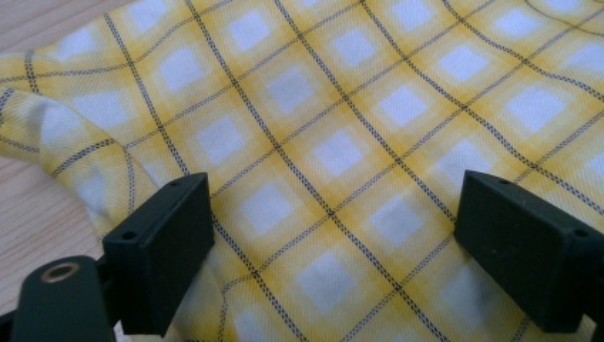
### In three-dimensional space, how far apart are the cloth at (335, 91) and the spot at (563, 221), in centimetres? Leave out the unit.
9.0

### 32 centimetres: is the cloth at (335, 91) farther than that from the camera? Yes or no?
No.

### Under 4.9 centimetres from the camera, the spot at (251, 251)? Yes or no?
No.

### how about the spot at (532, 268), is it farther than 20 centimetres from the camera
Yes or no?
No.

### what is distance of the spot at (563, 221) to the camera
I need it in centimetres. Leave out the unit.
6.5

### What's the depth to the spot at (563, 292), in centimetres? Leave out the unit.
6.4

